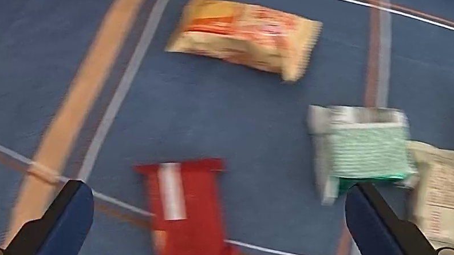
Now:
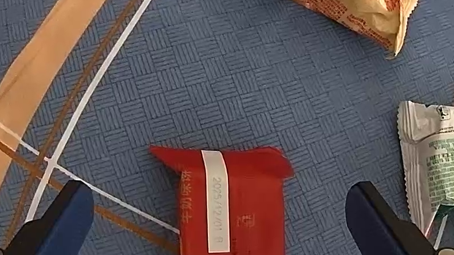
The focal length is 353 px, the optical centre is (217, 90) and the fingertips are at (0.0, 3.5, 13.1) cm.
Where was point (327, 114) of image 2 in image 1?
[254, 130]
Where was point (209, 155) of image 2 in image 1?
[167, 165]
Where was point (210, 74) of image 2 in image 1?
[171, 118]
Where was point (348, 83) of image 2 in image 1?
[267, 106]
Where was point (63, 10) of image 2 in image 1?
[74, 92]
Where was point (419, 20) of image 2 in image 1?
[321, 48]
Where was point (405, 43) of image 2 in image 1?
[309, 68]
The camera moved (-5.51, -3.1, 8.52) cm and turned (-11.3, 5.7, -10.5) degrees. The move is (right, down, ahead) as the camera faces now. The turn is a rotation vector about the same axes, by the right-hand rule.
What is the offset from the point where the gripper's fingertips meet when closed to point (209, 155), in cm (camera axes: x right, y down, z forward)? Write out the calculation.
Match in image 1: (167, 165)
Lens distortion: small
With the camera's turn undone = (167, 165) rotated by (11.3, -5.7, 10.5) degrees = (125, 82)
Parallax in x = 125 - 209 = -84 px
Pixels from centre = 125 - 217 = -92 px
Depth = (focal length × move right - pixels from centre × move ahead) / parallax = (353 × (-5.51) - (-92) × 8.52) / (-84) = (-1945.03 - (-783.84)) / (-84) = -1161.19 / (-84) = 13.8 cm
Right of the camera = (x - centre x) × depth / focal length = (209 - 217) × 13.8 / 353 = -0.3 cm
Down from the camera = (y - centre y) × depth / focal length = (155 - 90) × 13.8 / 353 = 2.5 cm
From the fingertips = (right, down, depth) - fingertips = (-0.3, 2.5, 13.8) - (0.0, 3.5, 13.1) = (-0.3, -1.0, 0.7) cm
Between the fingers? maybe
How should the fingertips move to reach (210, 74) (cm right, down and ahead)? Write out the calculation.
Match in image 1: (171, 118)
Lens distortion: small
With the camera's turn undone = (171, 118) rotated by (11.3, -5.7, 10.5) degrees = (136, 36)
Parallax in x = 136 - 210 = -74 px
Pixels from centre = 136 - 217 = -81 px
Depth = (focal length × move right - pixels from centre × move ahead) / parallax = (353 × (-5.51) - (-81) × 8.52) / (-74) = (-1945.03 - (-690.12)) / (-74) = -1254.91 / (-74) = 17.0 cm
Right of the camera = (x - centre x) × depth / focal length = (210 - 217) × 17.0 / 353 = -0.3 cm
Down from the camera = (y - centre y) × depth / focal length = (74 - 90) × 17.0 / 353 = -0.8 cm
From the fingertips = (right, down, depth) - fingertips = (-0.3, -0.8, 17.0) - (0.0, 3.5, 13.1) = (-0.3, -4.3, 3.9) cm
Between the fingers? no
